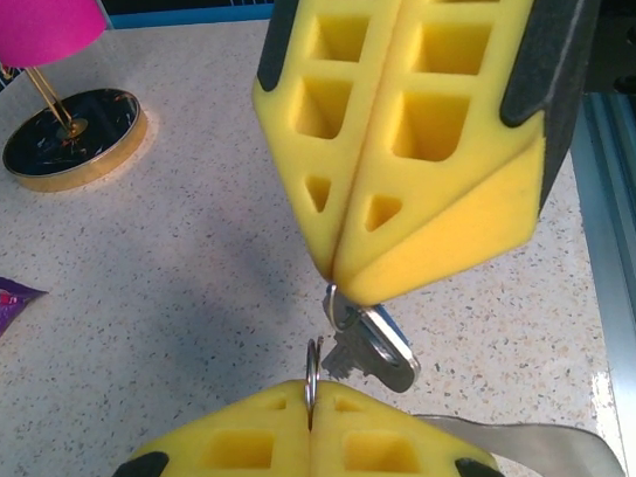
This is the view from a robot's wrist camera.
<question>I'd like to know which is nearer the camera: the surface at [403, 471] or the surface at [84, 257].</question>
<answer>surface at [403, 471]</answer>
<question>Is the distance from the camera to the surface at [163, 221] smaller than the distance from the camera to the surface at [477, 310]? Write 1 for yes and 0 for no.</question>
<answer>0</answer>
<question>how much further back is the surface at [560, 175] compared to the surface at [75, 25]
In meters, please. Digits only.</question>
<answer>0.049</answer>
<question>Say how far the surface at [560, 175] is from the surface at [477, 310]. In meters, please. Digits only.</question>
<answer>0.147</answer>
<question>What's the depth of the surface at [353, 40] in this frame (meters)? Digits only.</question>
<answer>0.079</answer>
